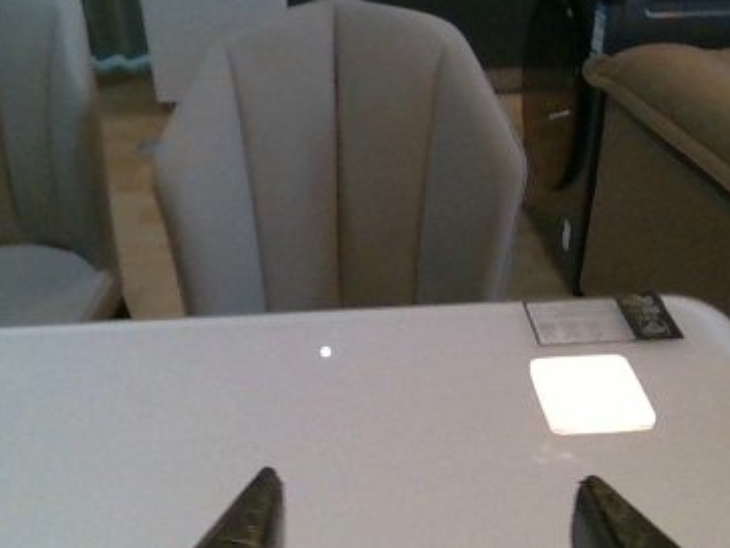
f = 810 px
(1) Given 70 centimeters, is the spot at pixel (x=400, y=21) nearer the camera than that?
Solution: No.
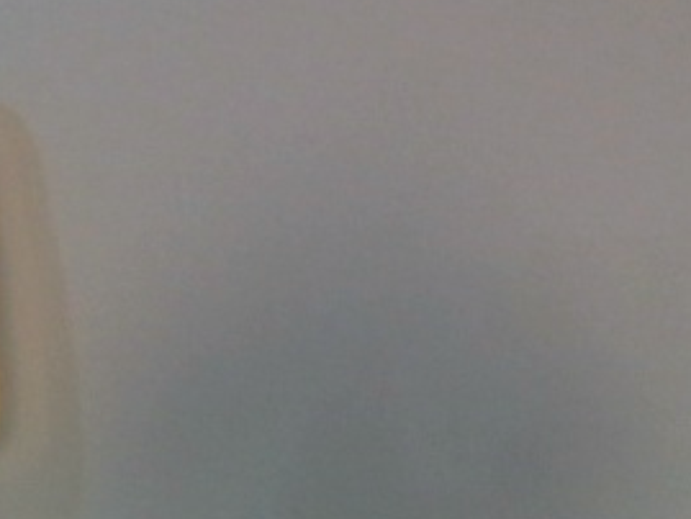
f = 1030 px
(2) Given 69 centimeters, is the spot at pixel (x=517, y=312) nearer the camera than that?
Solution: Yes.
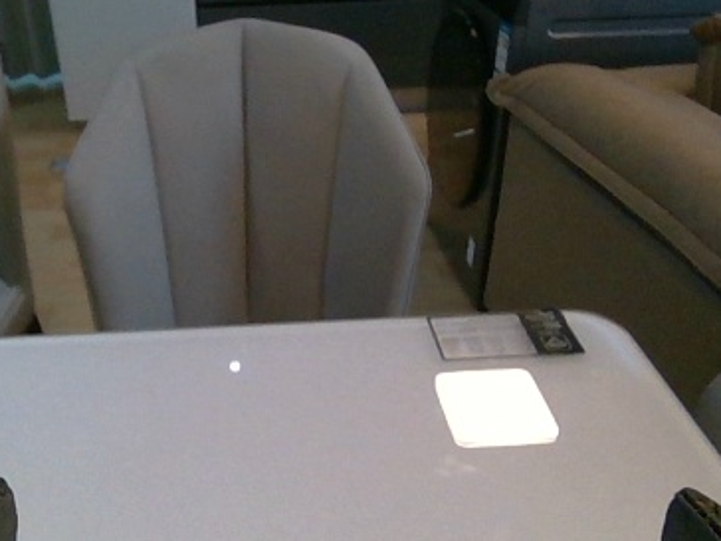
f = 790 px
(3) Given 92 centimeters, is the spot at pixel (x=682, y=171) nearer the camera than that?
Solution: No.
